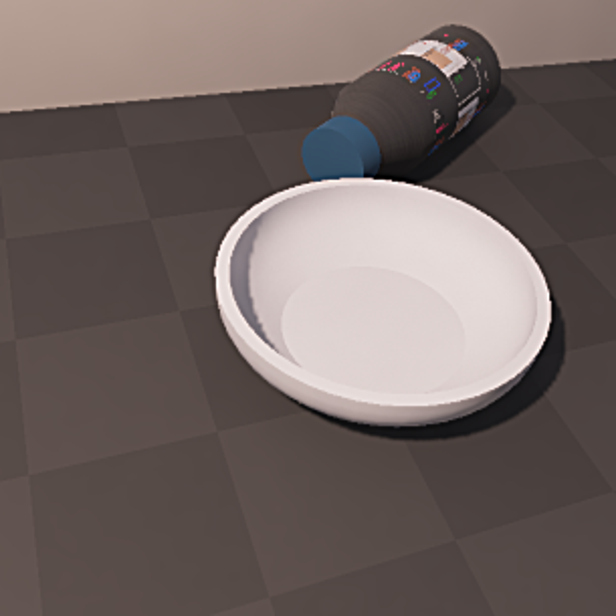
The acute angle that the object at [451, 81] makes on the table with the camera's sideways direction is 54°.
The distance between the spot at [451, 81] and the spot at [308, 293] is 12 cm.
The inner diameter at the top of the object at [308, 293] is 10 cm.
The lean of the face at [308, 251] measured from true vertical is 54°.
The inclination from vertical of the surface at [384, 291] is 90°.
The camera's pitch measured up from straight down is 46°.
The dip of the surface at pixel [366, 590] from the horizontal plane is 0°.
